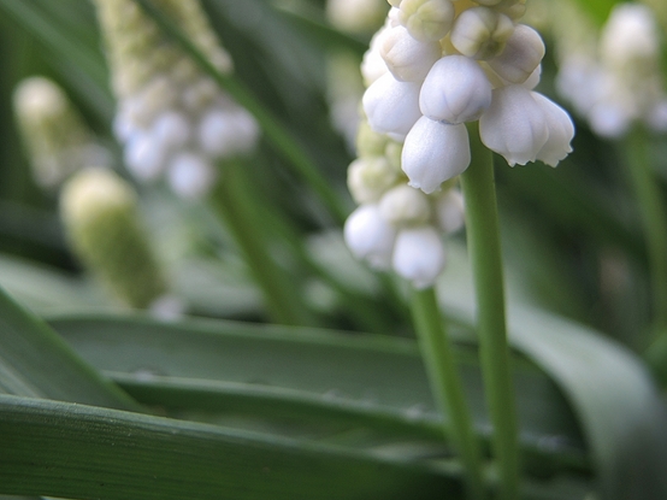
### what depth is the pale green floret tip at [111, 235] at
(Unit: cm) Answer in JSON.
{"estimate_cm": 18.1}

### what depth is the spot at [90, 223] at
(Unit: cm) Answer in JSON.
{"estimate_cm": 18.2}

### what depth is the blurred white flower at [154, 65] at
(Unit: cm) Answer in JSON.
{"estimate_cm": 15.7}

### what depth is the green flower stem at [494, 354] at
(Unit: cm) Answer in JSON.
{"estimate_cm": 12.2}

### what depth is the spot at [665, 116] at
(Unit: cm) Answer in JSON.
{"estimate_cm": 18.2}

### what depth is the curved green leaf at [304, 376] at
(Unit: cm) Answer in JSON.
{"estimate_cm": 15.3}

